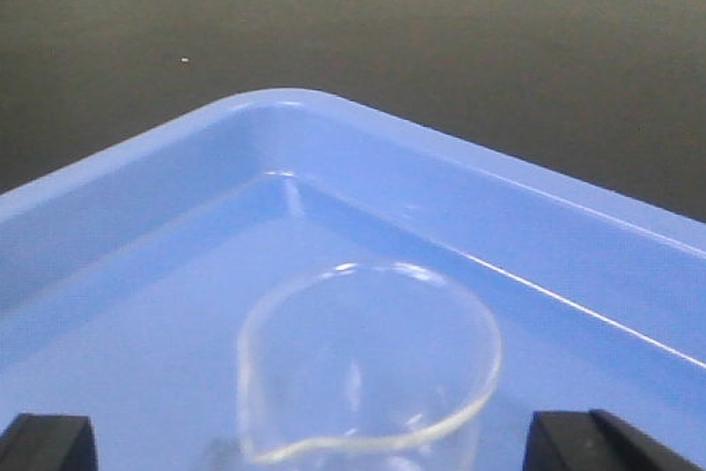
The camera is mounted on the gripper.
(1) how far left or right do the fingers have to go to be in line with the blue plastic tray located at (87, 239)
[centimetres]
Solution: 8 left
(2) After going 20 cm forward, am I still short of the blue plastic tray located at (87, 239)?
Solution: nope
